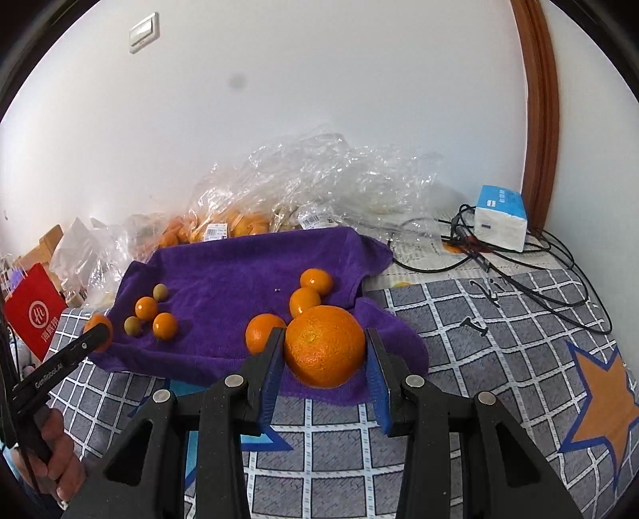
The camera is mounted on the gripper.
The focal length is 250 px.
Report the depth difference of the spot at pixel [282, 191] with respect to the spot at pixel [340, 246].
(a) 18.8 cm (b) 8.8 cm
(b)
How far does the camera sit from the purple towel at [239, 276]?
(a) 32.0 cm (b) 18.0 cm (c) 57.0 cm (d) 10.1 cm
(a)
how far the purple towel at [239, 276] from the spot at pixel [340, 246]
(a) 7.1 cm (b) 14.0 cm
(b)
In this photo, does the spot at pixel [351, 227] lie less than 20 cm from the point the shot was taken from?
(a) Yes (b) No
(b)
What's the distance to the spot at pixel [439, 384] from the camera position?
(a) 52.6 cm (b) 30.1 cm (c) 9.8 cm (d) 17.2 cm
(d)
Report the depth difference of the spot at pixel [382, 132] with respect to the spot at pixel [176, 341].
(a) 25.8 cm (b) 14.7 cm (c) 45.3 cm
(b)
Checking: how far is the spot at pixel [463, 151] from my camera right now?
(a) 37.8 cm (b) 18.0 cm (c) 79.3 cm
(a)
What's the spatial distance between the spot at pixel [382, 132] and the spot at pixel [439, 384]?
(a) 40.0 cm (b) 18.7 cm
(a)
